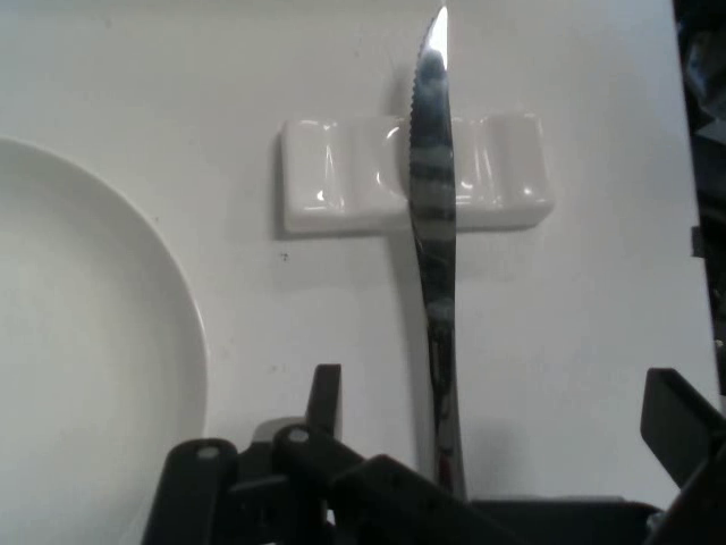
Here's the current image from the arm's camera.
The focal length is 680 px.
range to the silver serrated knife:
25.5 centimetres
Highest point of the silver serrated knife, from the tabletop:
2.7 centimetres
